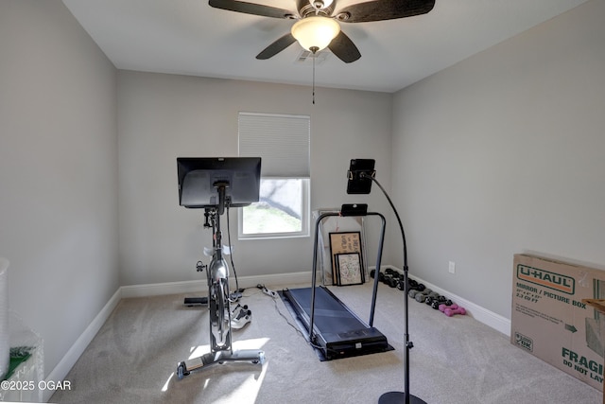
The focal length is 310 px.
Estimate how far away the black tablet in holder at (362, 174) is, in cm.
216.4
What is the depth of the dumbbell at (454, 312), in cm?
316.2
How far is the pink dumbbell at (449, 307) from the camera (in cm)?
323.0
